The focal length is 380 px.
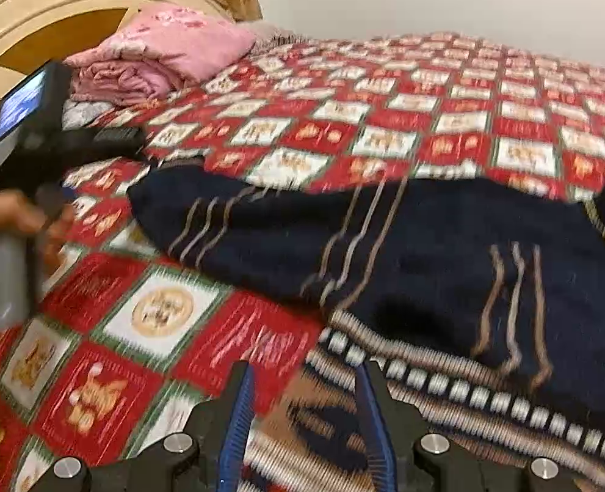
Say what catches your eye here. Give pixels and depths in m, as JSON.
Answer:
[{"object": "navy sweater", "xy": [481, 269], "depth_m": 0.240}, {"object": "red quilt", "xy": [152, 343], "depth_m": 0.253}]

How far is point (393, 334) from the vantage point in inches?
8.54

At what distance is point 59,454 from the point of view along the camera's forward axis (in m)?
0.186

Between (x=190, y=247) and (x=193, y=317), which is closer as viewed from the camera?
(x=193, y=317)

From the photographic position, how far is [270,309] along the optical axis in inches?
10.56

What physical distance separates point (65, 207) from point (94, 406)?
0.488ft

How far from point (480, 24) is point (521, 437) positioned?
2086mm

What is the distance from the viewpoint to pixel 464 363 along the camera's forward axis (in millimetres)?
191

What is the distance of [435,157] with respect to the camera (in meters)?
0.423

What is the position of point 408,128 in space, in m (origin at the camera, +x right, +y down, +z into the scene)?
(0.150, -0.169, 0.504)

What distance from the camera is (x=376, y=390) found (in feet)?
0.323

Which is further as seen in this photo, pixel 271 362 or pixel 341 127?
pixel 341 127

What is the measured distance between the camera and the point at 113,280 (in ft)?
1.032

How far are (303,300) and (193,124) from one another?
50.4 cm

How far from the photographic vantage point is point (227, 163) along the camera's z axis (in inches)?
18.83

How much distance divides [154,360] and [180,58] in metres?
0.903

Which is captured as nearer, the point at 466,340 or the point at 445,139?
the point at 466,340

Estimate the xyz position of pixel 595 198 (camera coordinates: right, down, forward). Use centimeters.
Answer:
(26.8, -4.9, 26.5)
